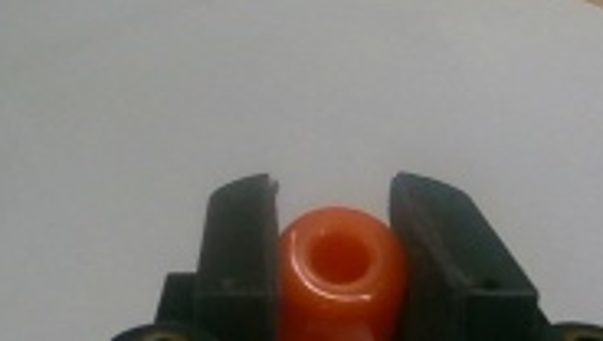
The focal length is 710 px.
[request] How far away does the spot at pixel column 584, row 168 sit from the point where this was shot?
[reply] Estimated at 24.1 cm.
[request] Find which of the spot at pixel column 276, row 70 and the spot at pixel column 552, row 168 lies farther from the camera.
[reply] The spot at pixel column 276, row 70 is the farther one.
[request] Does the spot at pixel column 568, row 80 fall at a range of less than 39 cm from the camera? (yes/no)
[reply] Yes
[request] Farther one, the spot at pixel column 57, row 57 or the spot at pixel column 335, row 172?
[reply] The spot at pixel column 57, row 57 is the more distant one.
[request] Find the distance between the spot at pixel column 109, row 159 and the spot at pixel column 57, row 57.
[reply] Close to 8.4 cm.
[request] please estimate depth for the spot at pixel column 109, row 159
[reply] Roughly 25.2 cm.
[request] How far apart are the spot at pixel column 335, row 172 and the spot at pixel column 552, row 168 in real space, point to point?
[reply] Around 7.2 cm.
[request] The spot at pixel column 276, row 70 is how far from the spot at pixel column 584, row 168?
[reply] Approximately 12.5 cm.
